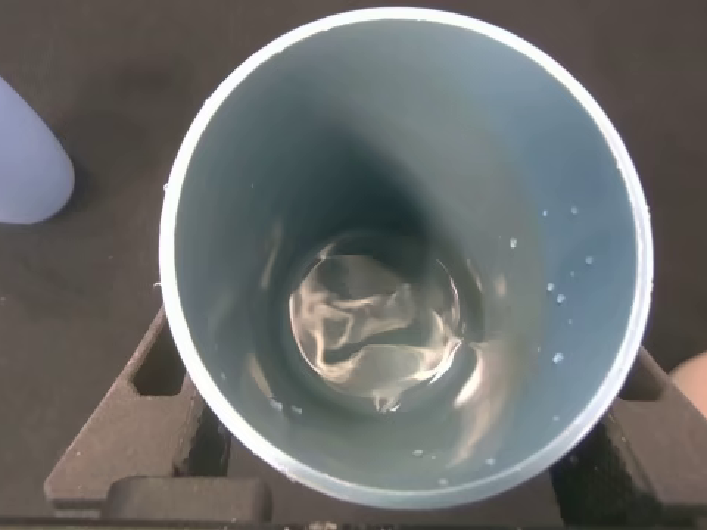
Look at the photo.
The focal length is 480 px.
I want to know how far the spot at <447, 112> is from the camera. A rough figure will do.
about 10 cm

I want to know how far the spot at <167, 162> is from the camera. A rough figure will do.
about 29 cm

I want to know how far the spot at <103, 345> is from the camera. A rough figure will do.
about 26 cm

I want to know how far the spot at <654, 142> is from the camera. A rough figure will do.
about 29 cm

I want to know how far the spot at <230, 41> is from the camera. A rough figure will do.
about 31 cm

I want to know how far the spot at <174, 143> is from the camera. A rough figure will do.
about 29 cm

